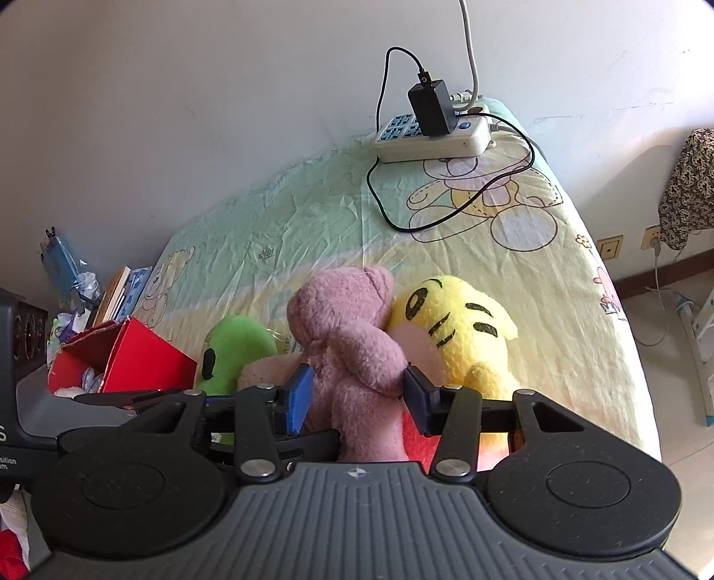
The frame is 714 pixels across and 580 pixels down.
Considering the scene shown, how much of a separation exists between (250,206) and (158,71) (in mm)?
330

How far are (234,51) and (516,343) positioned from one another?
57.2 centimetres

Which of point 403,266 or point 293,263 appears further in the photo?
point 293,263

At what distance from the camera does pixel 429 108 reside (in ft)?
1.127

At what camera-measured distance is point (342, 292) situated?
0.626 ft

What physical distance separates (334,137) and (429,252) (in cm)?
35.2

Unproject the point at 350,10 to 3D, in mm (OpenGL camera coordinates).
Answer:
(-12, 420, -368)

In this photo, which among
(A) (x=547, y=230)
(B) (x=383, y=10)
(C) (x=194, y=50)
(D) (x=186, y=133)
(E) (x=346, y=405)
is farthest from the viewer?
(D) (x=186, y=133)

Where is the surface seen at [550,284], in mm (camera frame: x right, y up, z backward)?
(154, 4, -236)

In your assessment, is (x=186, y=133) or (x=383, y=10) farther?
(x=186, y=133)

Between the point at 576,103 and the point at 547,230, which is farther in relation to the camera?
the point at 576,103

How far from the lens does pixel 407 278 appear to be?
311mm

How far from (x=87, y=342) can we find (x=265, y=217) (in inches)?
13.46

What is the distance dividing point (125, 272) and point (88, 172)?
0.279 metres

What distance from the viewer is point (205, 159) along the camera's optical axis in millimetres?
583

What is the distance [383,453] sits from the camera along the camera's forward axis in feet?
0.457

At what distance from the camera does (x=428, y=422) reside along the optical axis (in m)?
0.094

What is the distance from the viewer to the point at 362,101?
1.626ft

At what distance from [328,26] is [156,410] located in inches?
21.28

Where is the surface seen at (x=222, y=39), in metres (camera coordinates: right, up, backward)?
(-0.223, 0.410, -0.396)

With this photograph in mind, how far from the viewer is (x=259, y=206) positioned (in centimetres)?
56.1

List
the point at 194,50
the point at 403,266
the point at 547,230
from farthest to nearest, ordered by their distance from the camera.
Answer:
the point at 194,50, the point at 403,266, the point at 547,230

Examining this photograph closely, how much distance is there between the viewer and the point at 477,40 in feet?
1.275
